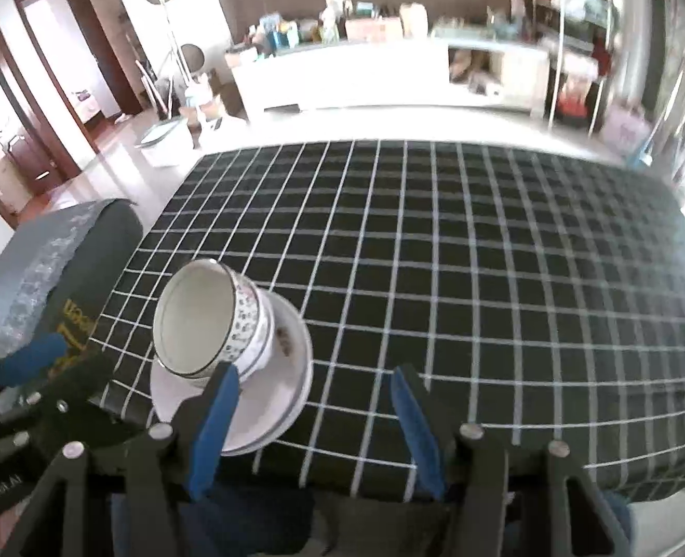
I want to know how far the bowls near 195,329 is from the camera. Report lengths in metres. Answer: About 0.26 metres.
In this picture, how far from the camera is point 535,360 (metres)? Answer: About 0.31 metres.
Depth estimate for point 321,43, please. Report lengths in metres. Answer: About 1.32 metres.
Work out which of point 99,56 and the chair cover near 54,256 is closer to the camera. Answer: The chair cover near 54,256.
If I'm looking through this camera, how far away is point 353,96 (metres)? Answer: About 1.57 metres.
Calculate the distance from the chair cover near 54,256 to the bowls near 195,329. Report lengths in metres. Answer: About 0.71 metres.
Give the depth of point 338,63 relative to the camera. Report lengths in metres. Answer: About 1.40 metres.
